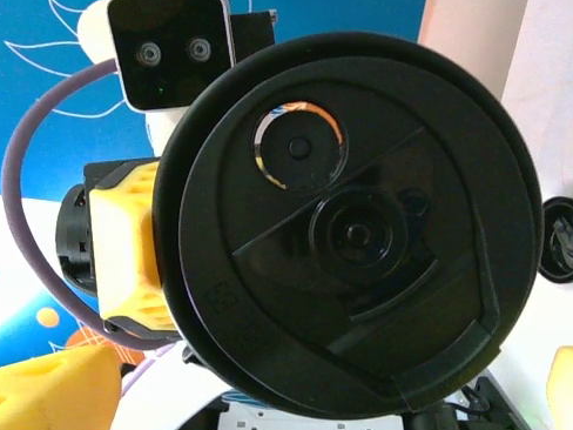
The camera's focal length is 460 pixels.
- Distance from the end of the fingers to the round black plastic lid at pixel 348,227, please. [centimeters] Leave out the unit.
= 2.9
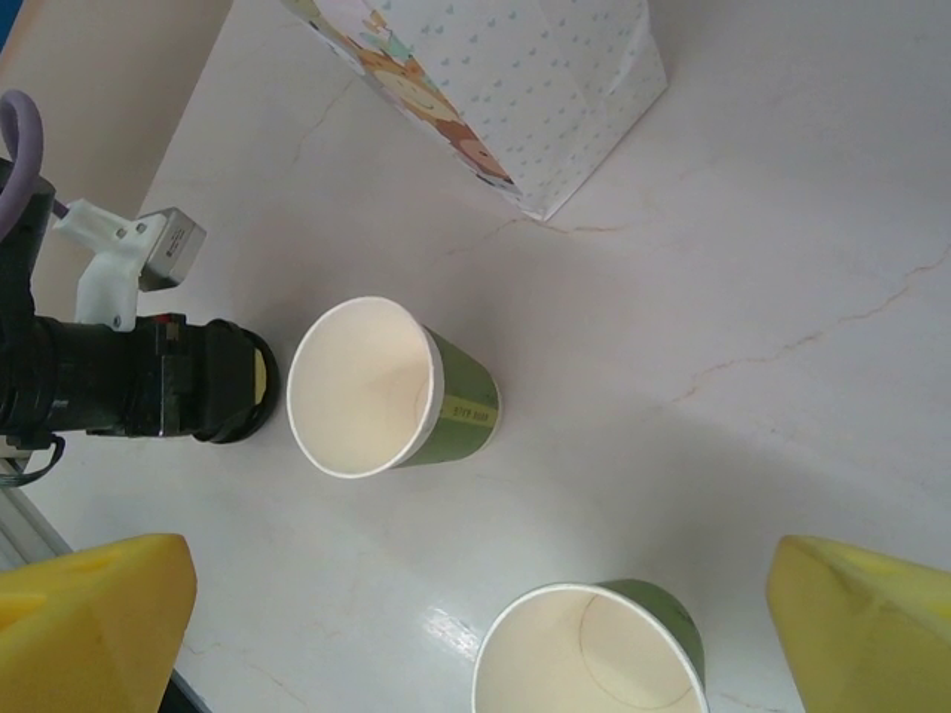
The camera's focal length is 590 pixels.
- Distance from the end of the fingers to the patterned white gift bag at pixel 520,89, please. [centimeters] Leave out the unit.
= 24.2
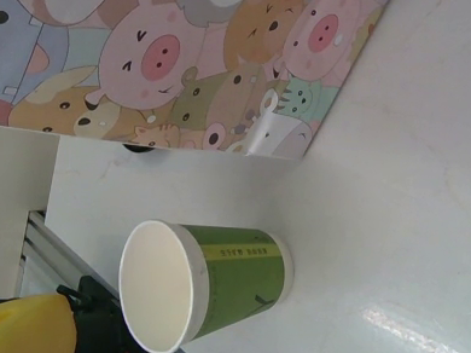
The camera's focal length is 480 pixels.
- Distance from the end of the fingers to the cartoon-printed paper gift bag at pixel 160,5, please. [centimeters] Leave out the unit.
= 18.2
